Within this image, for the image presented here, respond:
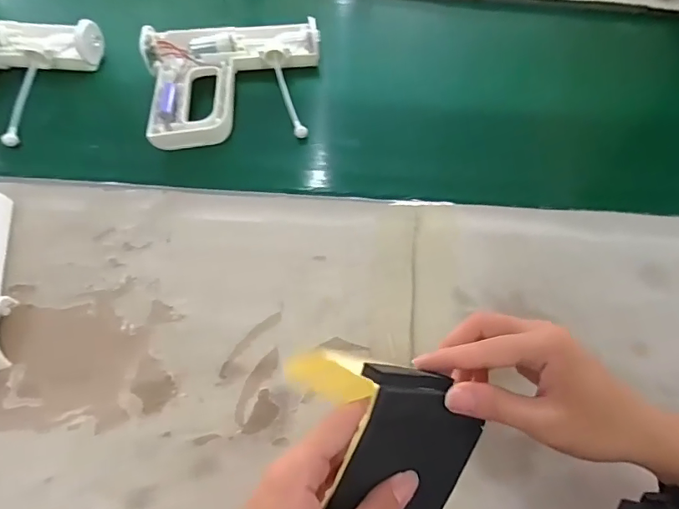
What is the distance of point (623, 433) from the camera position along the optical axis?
0.260 m

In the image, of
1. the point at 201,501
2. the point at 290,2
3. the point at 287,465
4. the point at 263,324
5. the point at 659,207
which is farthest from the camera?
the point at 659,207

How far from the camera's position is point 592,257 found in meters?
0.451

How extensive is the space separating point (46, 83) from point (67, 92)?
2.3 centimetres

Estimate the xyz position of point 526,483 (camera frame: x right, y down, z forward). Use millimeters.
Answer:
(153, 187, 369)

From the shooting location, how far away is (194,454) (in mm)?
404

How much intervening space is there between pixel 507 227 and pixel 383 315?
154 mm

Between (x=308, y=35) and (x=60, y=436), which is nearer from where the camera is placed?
(x=60, y=436)

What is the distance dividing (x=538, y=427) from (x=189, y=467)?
0.279 metres

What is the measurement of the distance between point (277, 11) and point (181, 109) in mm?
302

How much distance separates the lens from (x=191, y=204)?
0.516m

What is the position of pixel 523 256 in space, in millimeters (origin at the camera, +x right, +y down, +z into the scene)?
(185, 2, 449)

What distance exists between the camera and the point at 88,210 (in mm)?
519

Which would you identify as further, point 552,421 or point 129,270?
point 129,270

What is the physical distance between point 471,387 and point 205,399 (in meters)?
0.246

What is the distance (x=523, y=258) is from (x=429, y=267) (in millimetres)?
95

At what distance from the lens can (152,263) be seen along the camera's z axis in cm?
49.3

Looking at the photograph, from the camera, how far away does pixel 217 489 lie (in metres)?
0.389

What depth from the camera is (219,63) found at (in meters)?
0.616

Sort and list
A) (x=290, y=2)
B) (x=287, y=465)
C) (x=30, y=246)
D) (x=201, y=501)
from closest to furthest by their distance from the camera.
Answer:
(x=287, y=465)
(x=201, y=501)
(x=30, y=246)
(x=290, y=2)

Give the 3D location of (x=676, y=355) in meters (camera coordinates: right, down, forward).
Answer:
(0.325, 0.098, 0.414)

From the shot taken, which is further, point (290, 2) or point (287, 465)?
point (290, 2)

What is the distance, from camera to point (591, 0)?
0.683m
